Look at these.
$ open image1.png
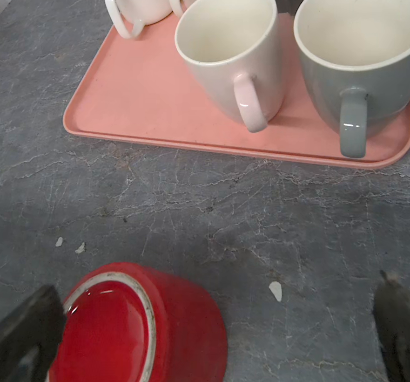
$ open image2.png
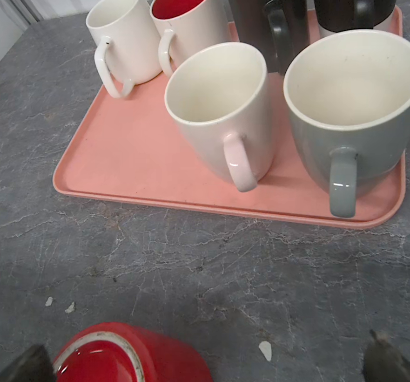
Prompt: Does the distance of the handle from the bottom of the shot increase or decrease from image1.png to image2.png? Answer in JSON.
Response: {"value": "decrease"}

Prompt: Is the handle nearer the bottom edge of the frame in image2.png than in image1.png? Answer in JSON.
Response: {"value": "yes"}

